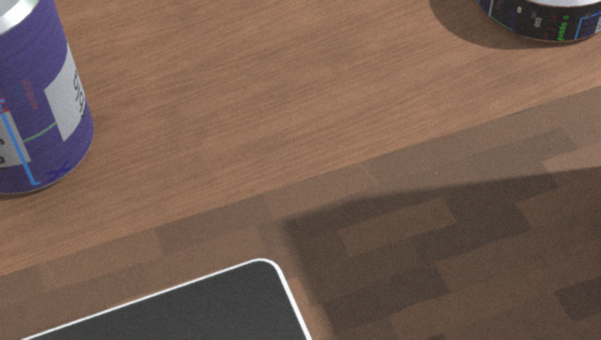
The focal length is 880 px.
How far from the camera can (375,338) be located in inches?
15.47

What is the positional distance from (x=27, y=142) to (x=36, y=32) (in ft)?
0.20

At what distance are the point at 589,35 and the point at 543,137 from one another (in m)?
0.08

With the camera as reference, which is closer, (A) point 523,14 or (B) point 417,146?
(B) point 417,146

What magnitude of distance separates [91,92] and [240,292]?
161 mm

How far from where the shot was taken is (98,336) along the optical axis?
38.8 centimetres

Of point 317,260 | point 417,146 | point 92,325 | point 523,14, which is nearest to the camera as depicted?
point 92,325

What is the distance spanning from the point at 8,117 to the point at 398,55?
0.716 ft

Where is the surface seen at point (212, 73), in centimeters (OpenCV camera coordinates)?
(-5.0, -5.5, 49.7)

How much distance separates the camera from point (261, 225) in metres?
0.43

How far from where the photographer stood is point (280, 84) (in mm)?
490

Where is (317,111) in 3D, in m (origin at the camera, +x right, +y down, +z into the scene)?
(0.009, -0.032, 0.477)

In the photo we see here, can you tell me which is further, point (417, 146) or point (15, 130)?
point (417, 146)

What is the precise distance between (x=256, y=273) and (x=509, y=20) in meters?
0.21

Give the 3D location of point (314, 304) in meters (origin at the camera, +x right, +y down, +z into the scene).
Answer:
(0.006, 0.062, 0.404)

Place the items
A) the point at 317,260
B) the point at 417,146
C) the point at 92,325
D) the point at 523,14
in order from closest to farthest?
the point at 92,325
the point at 317,260
the point at 417,146
the point at 523,14

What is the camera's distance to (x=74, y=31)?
20.49 inches

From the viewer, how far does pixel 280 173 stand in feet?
1.48

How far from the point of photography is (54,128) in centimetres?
42.4

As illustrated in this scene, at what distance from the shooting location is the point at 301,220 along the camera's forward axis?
43.3 centimetres

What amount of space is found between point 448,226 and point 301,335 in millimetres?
95

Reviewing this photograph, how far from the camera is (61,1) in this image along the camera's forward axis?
1.763ft

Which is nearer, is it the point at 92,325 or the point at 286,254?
the point at 92,325
